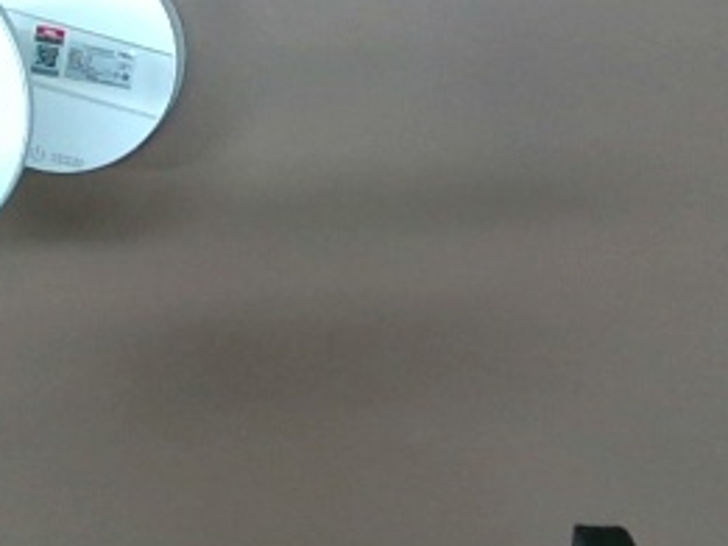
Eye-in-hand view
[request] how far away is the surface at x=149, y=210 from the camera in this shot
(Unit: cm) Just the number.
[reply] 58.6
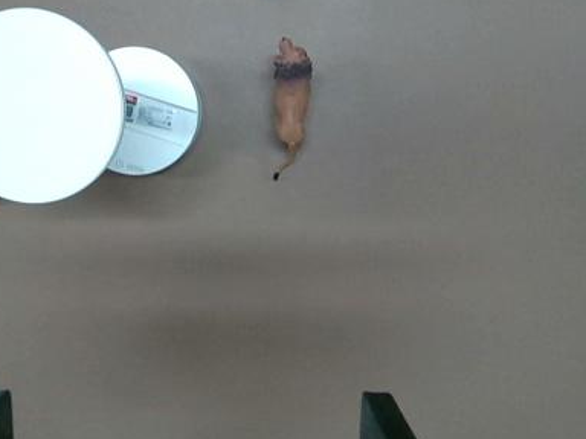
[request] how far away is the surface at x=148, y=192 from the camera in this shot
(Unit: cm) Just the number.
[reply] 57.0
